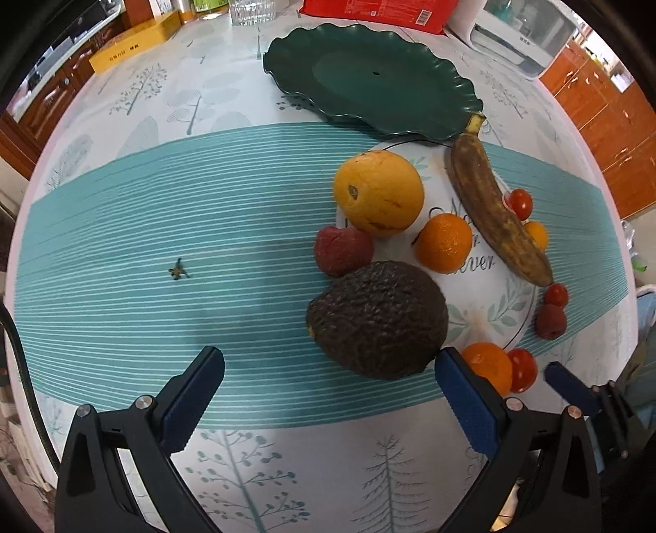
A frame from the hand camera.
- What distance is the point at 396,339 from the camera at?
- The depth is 0.101 metres.
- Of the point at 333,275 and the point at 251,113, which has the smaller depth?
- Pretty sure it's the point at 333,275.
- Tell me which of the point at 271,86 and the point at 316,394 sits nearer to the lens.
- The closer one is the point at 316,394.
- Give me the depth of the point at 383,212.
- Depth: 0.127 metres.
